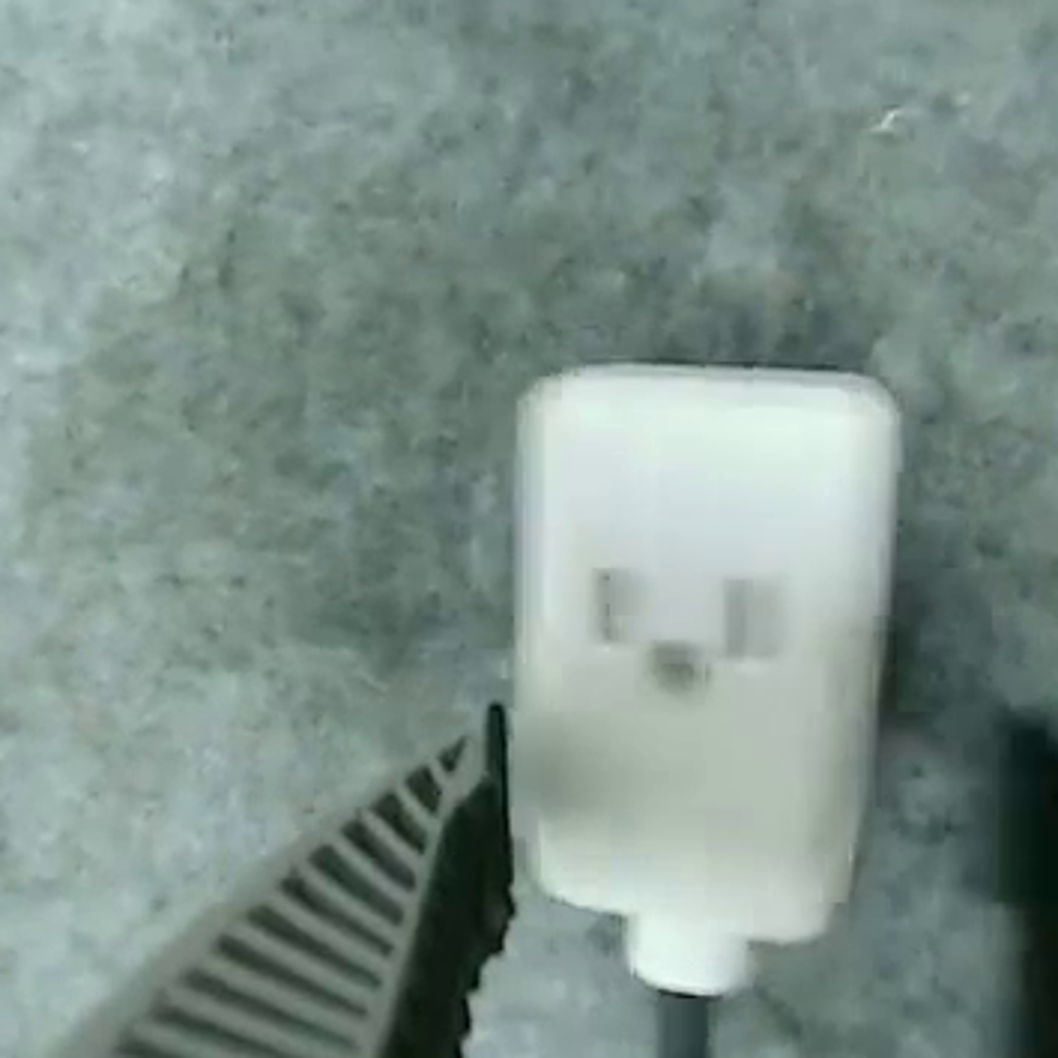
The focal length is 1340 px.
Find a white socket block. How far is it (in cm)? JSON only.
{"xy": [706, 512], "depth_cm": 11.0}
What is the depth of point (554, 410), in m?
0.111
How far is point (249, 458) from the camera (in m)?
0.145
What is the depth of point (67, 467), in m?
0.150
